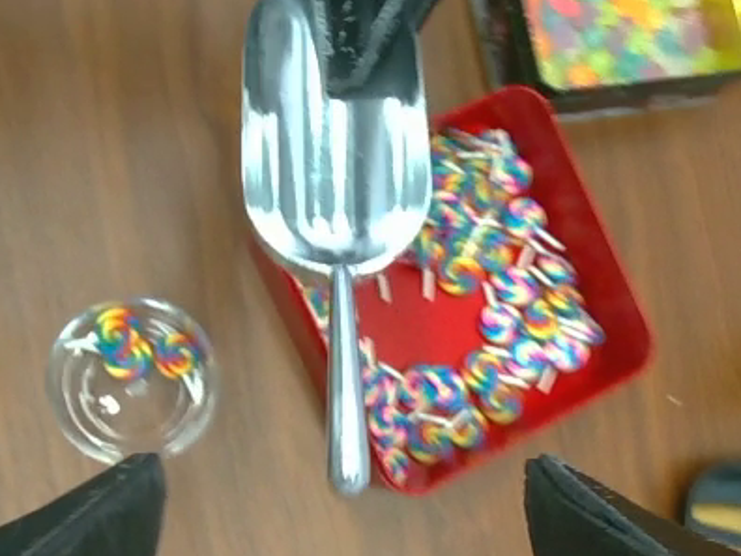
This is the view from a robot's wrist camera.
(1) Along the gripper's forward direction, how far do the fingertips have left to the metal scoop @ (334,163), in cm?
Solution: approximately 11.9 centimetres
(2) sideways move needed to align with the metal scoop @ (334,163), in cm?
Solution: 0.3 centimetres to the left
